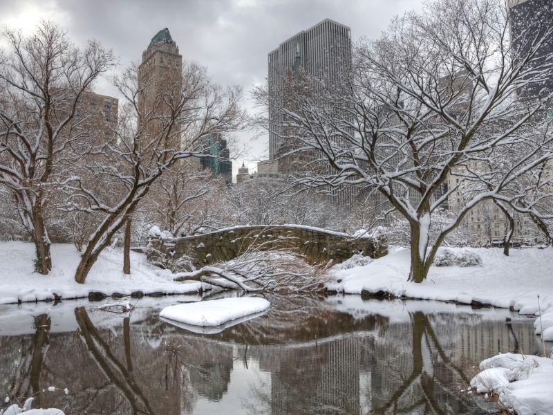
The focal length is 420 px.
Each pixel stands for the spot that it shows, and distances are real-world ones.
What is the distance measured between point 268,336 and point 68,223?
14291 millimetres

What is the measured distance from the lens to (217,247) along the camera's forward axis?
20778 mm

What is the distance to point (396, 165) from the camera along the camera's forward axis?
640 inches

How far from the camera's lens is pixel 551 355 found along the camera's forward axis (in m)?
5.73

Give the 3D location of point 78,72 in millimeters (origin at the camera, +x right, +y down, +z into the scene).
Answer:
(-6935, -4706, 14650)

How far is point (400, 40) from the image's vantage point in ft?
44.8

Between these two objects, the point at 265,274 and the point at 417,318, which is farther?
the point at 265,274

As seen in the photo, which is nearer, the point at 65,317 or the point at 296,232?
the point at 65,317

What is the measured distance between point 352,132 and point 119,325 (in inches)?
448

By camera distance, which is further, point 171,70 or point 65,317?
point 171,70

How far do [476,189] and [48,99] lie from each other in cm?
1670

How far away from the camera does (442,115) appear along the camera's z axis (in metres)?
12.9

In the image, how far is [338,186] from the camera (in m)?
15.5

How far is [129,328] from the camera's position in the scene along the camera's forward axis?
9.34 m

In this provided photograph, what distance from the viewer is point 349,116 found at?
51.4 feet

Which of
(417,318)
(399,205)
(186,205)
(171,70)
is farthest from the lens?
(186,205)

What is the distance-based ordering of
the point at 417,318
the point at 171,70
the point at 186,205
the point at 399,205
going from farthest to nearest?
the point at 186,205, the point at 171,70, the point at 399,205, the point at 417,318

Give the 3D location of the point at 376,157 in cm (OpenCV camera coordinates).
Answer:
(375, -189, 1610)

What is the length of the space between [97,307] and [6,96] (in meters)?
9.87

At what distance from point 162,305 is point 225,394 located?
8977 millimetres

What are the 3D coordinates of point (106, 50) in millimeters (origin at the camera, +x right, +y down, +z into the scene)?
(-5772, -5322, 14256)

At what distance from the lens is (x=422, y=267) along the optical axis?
1523 cm

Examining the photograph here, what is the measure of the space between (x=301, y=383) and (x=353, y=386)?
65cm
